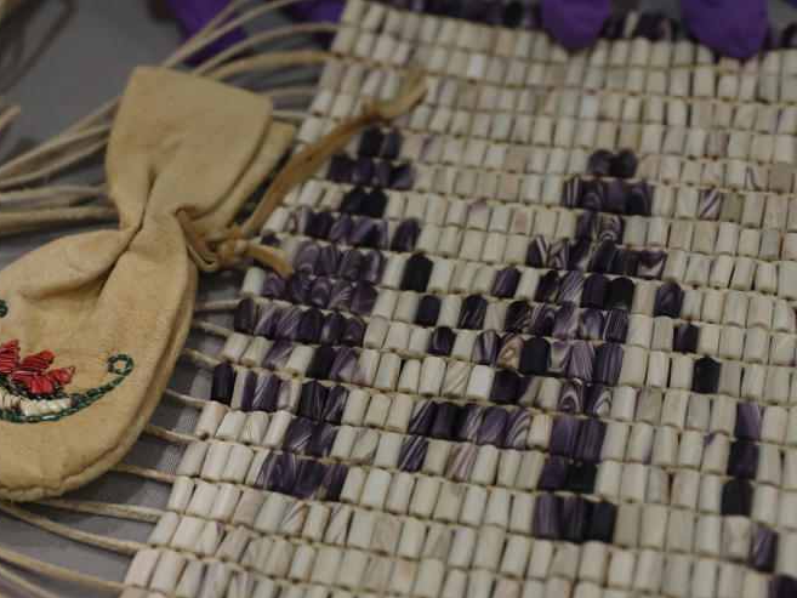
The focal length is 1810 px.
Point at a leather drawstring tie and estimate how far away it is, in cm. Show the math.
Position in the image: (289, 178)
Edge pixels: (199, 268), (422, 72)
Apparent size = √((422 − 199)² + (268 − 72)²) = 297 px
True size ≈ 6.8 cm
Depth = focal length × true size / apparent size = 1810 × 6.8 / 297 = 41.4 cm
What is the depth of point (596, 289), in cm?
38.8
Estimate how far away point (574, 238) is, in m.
0.401
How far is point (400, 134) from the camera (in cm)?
42.8
